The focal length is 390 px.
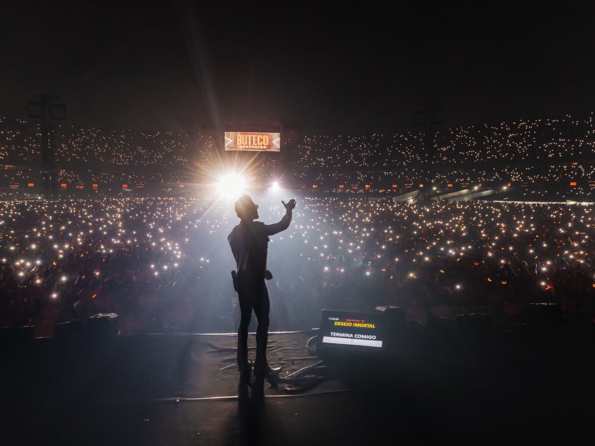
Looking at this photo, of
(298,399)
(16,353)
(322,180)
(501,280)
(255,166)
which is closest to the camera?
(298,399)

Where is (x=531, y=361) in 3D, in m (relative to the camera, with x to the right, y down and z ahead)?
(2.83, 1.67, 4.73)

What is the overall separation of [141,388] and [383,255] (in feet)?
33.6

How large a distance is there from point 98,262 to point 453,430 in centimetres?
1060

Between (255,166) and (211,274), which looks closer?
(211,274)

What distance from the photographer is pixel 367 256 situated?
42.6 ft

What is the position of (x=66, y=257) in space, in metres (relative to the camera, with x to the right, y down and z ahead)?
(-6.56, 0.98, 11.09)

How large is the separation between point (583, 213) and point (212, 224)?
24.7 meters

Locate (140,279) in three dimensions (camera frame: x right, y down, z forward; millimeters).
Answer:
(-4203, 1522, 10467)

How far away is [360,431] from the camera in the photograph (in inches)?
124

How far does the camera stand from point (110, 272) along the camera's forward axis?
34.7 ft

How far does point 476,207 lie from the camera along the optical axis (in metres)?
30.2

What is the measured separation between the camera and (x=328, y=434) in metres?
3.09

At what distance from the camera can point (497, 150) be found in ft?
194

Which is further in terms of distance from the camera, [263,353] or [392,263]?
[392,263]

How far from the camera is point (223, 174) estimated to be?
13801 mm

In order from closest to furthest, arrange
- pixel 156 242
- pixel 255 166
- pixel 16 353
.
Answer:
pixel 16 353 → pixel 156 242 → pixel 255 166

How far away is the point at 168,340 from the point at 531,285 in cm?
907

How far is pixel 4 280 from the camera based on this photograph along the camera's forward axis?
8940 millimetres

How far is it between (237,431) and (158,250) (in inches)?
453

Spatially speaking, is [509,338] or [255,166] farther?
[255,166]

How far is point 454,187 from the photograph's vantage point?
178 feet

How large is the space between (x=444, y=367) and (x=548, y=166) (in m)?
57.5
